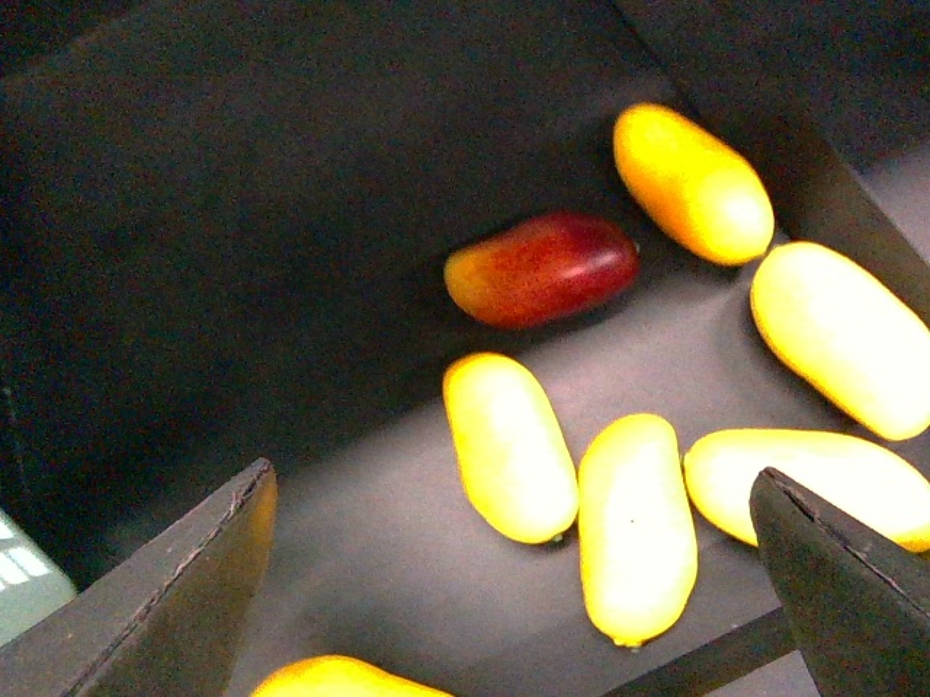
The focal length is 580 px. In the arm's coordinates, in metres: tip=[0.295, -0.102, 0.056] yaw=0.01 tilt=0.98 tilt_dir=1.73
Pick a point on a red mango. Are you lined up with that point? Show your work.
Red mango: at (541, 267)
Where the gripper would land if lowered vertically: (570, 586)
Error right in the image ≈ -0.004 m
Error up in the image ≈ 0.176 m
Image right, in the arm's axes = (cos(yaw), sin(yaw)) = (cos(0.01), sin(0.01)) = (1.000, 0.010)
Image up, in the arm's axes = (-sin(yaw), cos(yaw)) = (-0.010, 1.000)
Move = error right × image right + error up × image up = -0.004 × (1.000, 0.010) + 0.176 × (-0.010, 1.000) = (-0.006, 0.176) m
Target = tip + move = (0.295, -0.102) + (-0.006, 0.176) = (0.289, 0.074) m
Distance to move = √((-0.006)² + 0.176²) = 0.176 m
Lined up (within 0.02 m)? 0.176 ≥ 0.02, so no
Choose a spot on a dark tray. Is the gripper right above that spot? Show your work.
Dark tray: at (263, 218)
Where the gripper would land if lowered vertically: (570, 586)
Error right in the image ≈ -0.216 m
Error up in the image ≈ 0.262 m
Image right, in the arm's axes = (cos(yaw), sin(yaw)) = (cos(0.01), sin(0.01)) = (1.000, 0.010)
Image up, in the arm's axes = (-sin(yaw), cos(yaw)) = (-0.010, 1.000)
Move = error right × image right + error up × image up = -0.216 × (1.000, 0.010) + 0.262 × (-0.010, 1.000) = (-0.219, 0.260) m
Target = tip + move = (0.295, -0.102) + (-0.219, 0.260) = (0.076, 0.158) m
Distance to move = √((-0.219)² + 0.260²) = 0.340 m
Lined up (within 0.02 m)? 0.340 ≥ 0.02, so no
